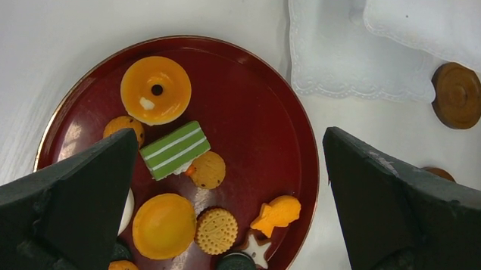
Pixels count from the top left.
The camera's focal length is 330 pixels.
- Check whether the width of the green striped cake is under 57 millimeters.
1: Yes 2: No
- 1
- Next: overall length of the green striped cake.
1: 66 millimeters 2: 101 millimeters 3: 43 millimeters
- 1
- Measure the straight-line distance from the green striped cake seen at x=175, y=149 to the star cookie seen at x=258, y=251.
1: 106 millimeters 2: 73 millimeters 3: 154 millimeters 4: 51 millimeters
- 3
